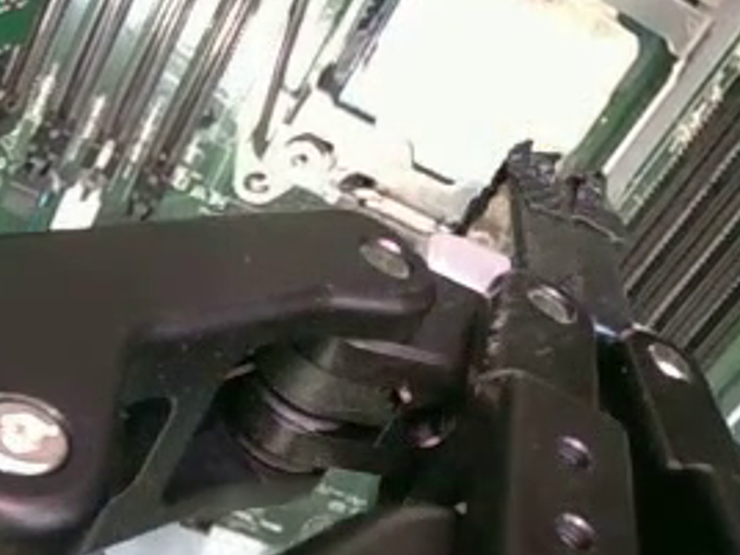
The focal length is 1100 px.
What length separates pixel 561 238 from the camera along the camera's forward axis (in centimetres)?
14.4

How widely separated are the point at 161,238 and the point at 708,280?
0.163 metres

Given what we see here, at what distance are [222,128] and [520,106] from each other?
59 millimetres

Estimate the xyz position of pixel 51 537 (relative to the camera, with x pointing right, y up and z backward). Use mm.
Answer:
(-19, -16, -69)

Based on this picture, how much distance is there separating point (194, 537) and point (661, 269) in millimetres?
150

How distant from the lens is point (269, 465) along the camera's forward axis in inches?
4.26

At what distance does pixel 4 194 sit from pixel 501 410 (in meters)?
0.165

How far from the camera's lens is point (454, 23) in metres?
0.199

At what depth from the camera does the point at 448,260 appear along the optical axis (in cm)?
13.2

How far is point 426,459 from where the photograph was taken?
0.106 m

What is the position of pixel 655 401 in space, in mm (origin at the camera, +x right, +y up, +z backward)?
(30, -13, -114)

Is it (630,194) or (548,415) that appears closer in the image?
(548,415)

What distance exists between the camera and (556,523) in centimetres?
8.2

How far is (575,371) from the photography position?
111 mm

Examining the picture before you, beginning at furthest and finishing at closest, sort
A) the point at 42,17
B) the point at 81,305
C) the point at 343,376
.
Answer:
the point at 42,17 → the point at 343,376 → the point at 81,305

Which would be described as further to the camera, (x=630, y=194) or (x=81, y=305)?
(x=630, y=194)

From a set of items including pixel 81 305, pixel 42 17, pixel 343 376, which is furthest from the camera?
pixel 42 17

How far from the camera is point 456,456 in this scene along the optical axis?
9.6 centimetres

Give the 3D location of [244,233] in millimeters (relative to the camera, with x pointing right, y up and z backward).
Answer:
(-12, 4, -106)

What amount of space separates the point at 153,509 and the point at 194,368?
1.4 cm

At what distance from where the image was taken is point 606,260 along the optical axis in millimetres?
145

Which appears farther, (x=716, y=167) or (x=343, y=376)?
(x=716, y=167)

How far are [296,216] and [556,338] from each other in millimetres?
30
